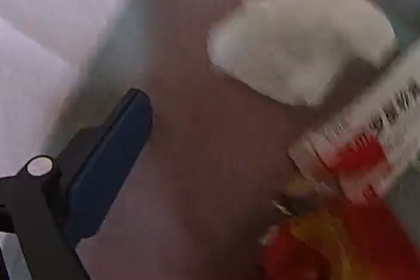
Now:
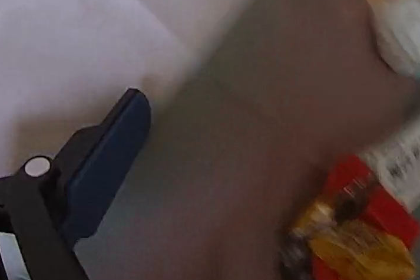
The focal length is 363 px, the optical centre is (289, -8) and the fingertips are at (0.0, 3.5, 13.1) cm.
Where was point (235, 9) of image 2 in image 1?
[116, 14]
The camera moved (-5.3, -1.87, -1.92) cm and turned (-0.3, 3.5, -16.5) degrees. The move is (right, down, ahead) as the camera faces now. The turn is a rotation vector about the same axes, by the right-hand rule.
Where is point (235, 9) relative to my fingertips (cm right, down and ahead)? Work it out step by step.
Same point in image 1: (116, 14)
Lens distortion: too large to triangulate
Estimated depth ≈ 14.3 cm
Right of the camera = (x - centre x) * depth / focal length = (235 - 289) * 14.3 / 363 = -2.1 cm
Down from the camera = (y - centre y) * depth / focal length = (9 - (-8)) * 14.3 / 363 = 0.7 cm
From the fingertips = (right, down, depth) - fingertips = (-2.1, 0.7, 14.3) - (0.0, 3.5, 13.1) = (-2.1, -2.8, 1.2) cm
Between the fingers? no
